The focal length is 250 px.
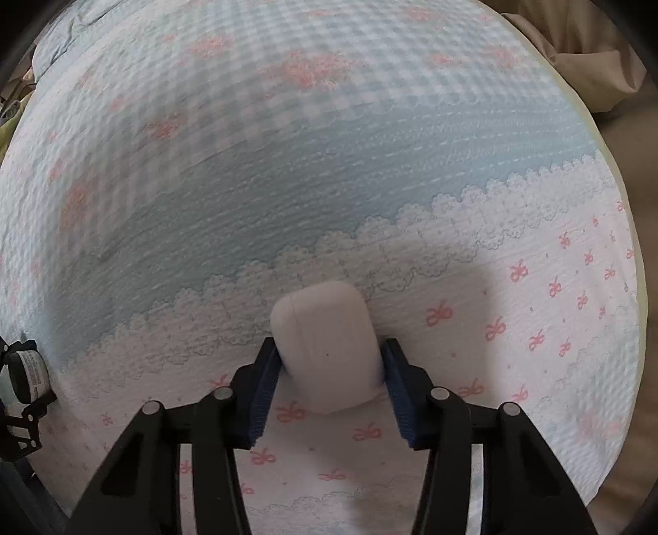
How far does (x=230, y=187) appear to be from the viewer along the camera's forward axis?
11.9 cm

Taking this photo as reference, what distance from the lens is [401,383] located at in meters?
0.083

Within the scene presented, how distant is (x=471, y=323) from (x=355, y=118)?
13.0 centimetres

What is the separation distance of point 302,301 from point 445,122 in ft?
0.449

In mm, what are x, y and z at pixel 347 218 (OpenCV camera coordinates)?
(9, -30, 120)

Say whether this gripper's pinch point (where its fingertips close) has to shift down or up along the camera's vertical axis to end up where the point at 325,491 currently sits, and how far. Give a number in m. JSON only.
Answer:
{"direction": "down", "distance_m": 0.092}

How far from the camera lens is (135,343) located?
115mm

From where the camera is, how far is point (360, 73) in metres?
0.123

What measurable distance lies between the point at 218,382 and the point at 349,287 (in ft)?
0.276

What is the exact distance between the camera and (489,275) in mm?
119

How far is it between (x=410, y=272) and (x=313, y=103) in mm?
112

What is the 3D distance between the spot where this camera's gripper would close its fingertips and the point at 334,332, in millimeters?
30

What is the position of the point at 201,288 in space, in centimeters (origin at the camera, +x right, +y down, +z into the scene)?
(-6.6, 0.4, 11.7)

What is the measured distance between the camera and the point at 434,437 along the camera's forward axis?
0.062 metres

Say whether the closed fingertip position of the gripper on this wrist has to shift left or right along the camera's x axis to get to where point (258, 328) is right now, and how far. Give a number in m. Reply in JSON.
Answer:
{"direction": "left", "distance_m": 0.035}

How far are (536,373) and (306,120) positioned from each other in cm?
21.5

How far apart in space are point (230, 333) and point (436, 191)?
0.427 ft

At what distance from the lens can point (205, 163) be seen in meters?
0.119

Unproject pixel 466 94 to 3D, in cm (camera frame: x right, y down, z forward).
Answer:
(9.8, -13.4, 12.3)

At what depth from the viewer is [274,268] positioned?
0.388 ft

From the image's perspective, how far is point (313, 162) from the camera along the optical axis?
0.120m

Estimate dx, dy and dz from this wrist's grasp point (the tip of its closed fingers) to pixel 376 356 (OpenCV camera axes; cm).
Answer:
(1.9, -0.4, -2.4)
